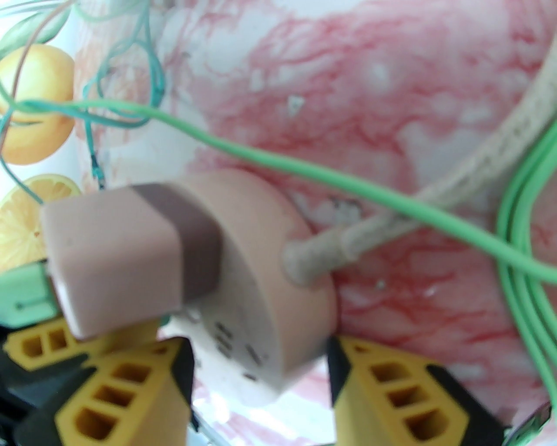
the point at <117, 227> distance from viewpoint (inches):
2.7
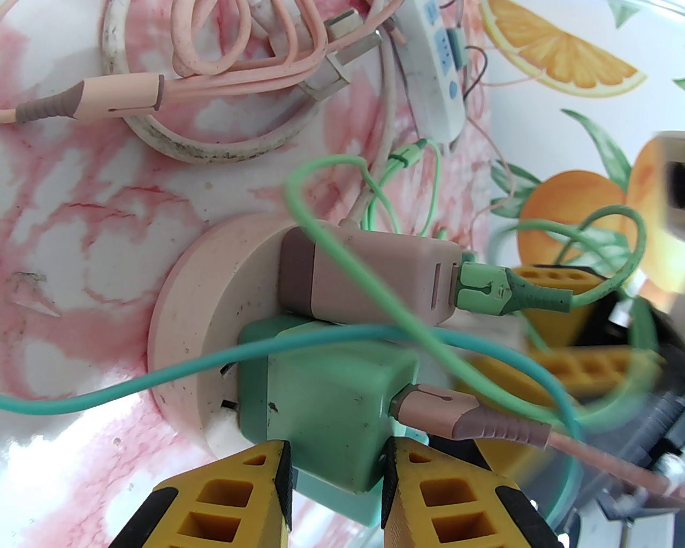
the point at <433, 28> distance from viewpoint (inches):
7.5
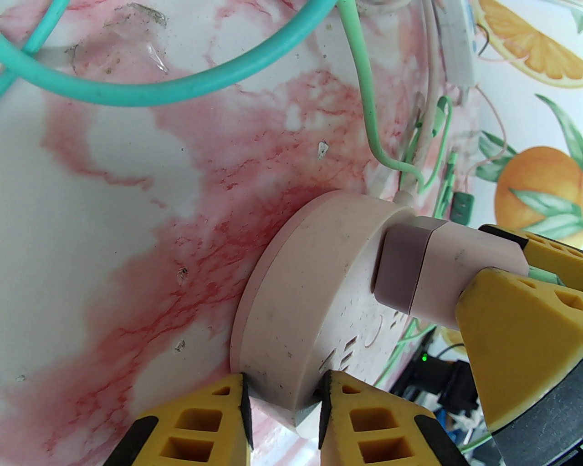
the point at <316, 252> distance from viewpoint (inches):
3.3
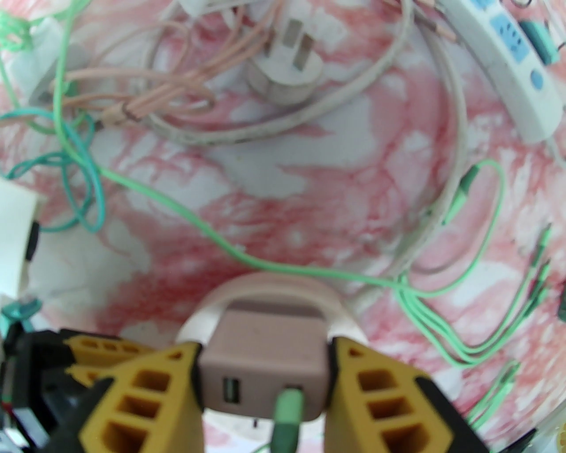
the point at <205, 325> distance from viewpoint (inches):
5.0
